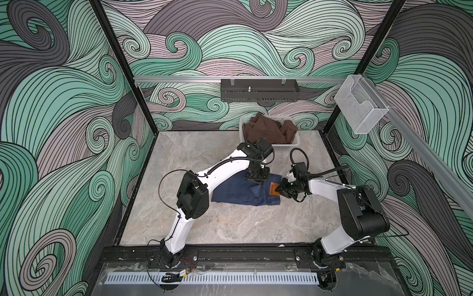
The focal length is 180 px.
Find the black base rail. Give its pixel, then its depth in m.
(200, 257), 0.755 m
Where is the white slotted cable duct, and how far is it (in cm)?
(295, 278), 71.1 cm
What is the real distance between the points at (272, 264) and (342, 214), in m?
0.404
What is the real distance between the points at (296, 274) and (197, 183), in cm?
56.8
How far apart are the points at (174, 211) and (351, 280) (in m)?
0.743
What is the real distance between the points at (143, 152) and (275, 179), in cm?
83.1
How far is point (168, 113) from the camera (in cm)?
117.9
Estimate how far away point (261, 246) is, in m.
0.800
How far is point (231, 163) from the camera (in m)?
0.573
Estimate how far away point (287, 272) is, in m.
0.720
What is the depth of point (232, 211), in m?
0.889
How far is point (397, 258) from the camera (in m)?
0.739
